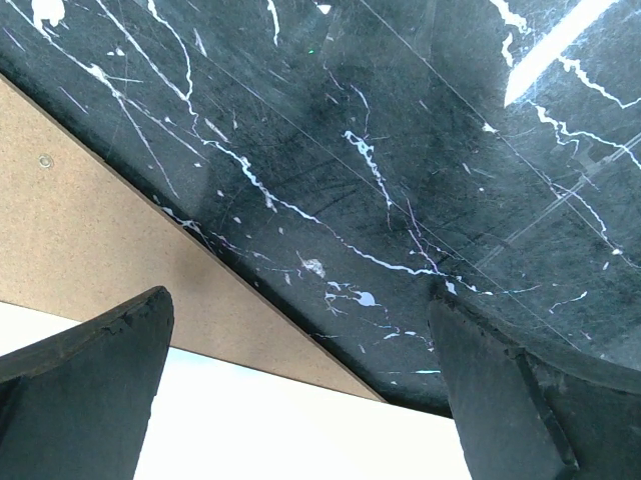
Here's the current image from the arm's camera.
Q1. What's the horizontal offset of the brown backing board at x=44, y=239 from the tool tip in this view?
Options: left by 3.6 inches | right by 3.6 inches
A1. left by 3.6 inches

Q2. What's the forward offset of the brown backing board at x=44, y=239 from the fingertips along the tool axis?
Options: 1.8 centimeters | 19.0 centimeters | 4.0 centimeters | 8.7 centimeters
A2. 1.8 centimeters

